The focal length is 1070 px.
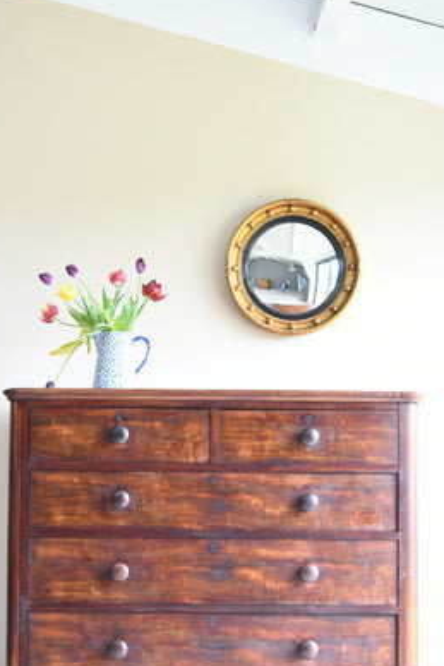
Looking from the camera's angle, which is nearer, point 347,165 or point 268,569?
point 268,569

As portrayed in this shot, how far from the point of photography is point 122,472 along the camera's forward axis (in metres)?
2.85

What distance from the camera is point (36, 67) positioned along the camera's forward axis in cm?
354

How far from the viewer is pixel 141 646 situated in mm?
2792

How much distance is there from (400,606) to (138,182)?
1577 mm

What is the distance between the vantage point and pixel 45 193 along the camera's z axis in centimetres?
350

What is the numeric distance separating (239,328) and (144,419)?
2.33 feet

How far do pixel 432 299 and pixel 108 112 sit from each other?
47.9 inches

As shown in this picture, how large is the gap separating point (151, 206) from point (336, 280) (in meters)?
0.64

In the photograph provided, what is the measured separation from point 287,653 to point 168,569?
15.1 inches

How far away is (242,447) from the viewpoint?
9.43 ft

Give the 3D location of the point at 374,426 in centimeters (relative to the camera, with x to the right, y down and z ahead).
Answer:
(41, 25, 291)

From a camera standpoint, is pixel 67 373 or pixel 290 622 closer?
pixel 290 622

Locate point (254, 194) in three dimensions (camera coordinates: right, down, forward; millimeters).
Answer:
(105, -447, 3535)

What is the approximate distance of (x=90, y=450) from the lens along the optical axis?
2853 mm

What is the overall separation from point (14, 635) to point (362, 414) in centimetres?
110

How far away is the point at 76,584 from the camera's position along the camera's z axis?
2811 millimetres

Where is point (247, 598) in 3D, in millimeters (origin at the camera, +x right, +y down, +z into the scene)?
(69, 703, 2823)

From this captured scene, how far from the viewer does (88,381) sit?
3422 millimetres

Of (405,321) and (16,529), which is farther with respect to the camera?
(405,321)

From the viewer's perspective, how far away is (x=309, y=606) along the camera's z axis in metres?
2.83
